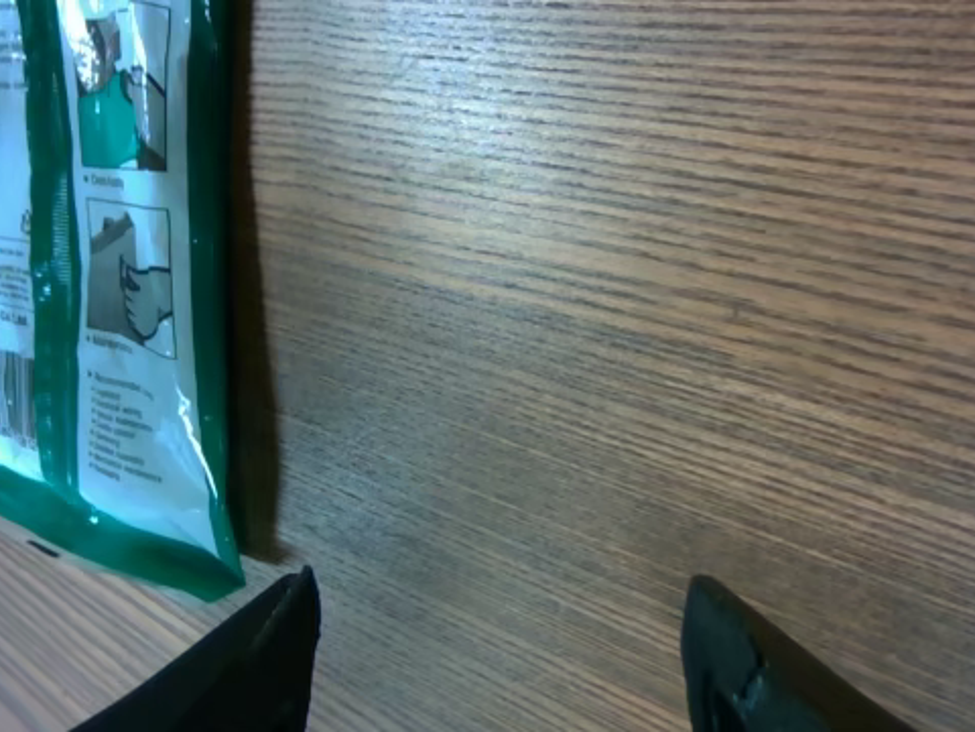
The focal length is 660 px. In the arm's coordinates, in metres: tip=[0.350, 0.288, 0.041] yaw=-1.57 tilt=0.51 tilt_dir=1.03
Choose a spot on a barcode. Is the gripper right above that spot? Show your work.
Barcode: pixel (3, 415)
Where the gripper would land: (607, 489)
Gap right in the image ~ -0.208 m
Gap up in the image ~ -0.005 m, after correcting for the viewing angle (in raw pixels, the point is above the landing spot)
Image right, in the arm's axes = (cos(yaw), sin(yaw)) = (cos(-1.57), sin(-1.57)) = (0.001, -1.000)
Image up, in the arm's axes = (-sin(yaw), cos(yaw)) = (1.000, 0.001)
Move = gap right * image right + gap up * image up = -0.208 * (0.001, -1.000) + (-0.005) * (1.000, 0.001) = (-0.005, 0.208) m
Target = tip + move = (0.350, 0.288) + (-0.005, 0.208) = (0.345, 0.496) m
Length of the move = sqrt((-0.005)**2 + 0.208**2) = 0.208 m
Lined up (within 0.02 m)? 0.208 >= 0.02, so no
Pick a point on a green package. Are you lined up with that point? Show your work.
Green package: pixel (74, 112)
Where the gripper would land: (607, 489)
Gap right in the image ~ -0.153 m
Gap up in the image ~ 0.088 m
Image right, in the arm's axes = (cos(yaw), sin(yaw)) = (cos(-1.57), sin(-1.57)) = (0.001, -1.000)
Image up, in the arm's axes = (-sin(yaw), cos(yaw)) = (1.000, 0.001)
Move = gap right * image right + gap up * image up = -0.153 * (0.001, -1.000) + 0.088 * (1.000, 0.001) = (0.088, 0.153) m
Target = tip + move = (0.350, 0.288) + (0.088, 0.153) = (0.438, 0.441) m
Length of the move = sqrt(0.088**2 + 0.153**2) = 0.177 m
Lined up (within 0.02 m)? 0.177 >= 0.02, so no
